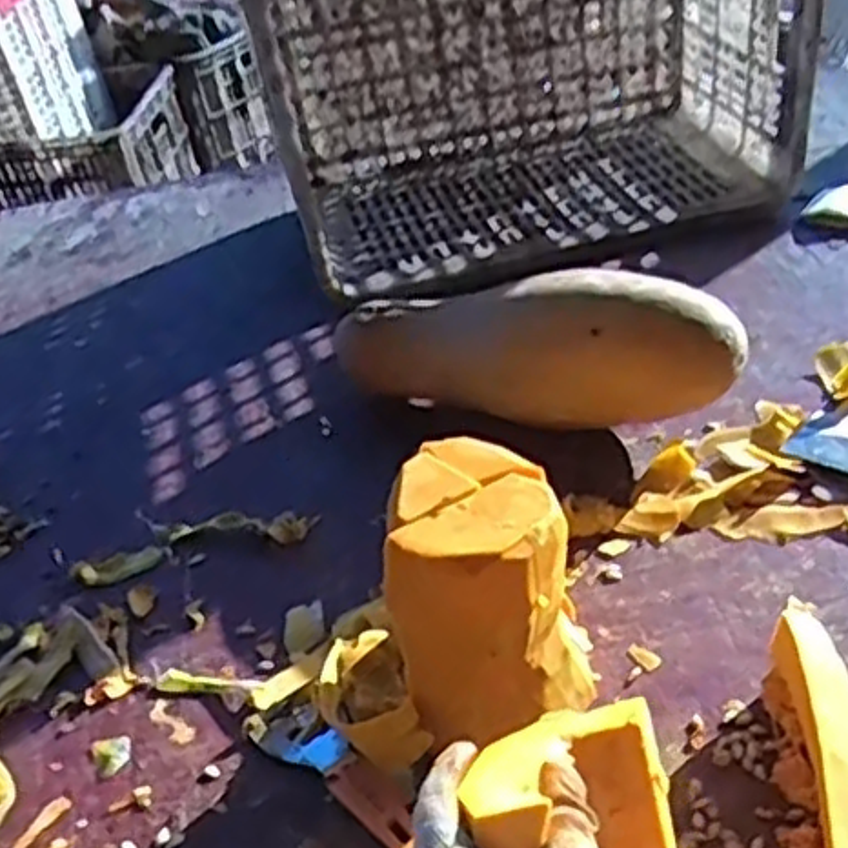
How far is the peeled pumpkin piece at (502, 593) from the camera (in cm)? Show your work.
Edge pixels: (449, 437), (504, 736)
Physical span ≈ 18.2 cm
Span in the image = √((504 - 449)² + (736 - 437)²) = 304 px
Focal length ≈ 1020 px
Depth = focal length · physical span / span in the image = 1020 · 18.2 / 304 = 61.1 cm
